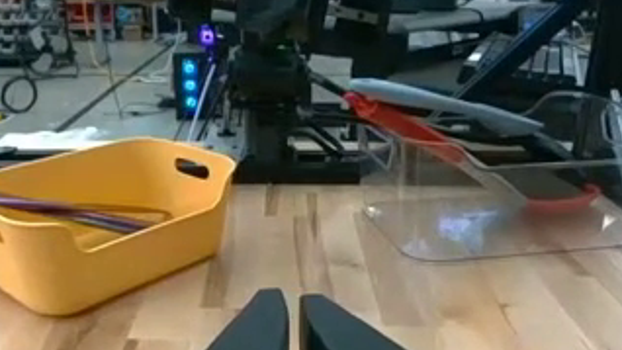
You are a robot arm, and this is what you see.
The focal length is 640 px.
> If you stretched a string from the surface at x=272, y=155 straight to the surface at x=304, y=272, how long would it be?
Just about 0.234 m.
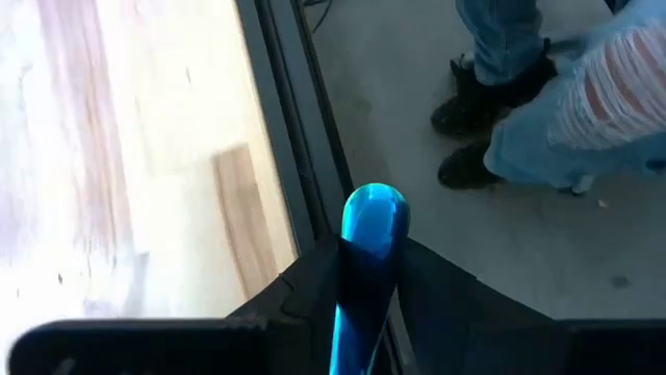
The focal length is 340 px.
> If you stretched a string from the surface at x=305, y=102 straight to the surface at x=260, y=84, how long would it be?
Just about 0.020 m.
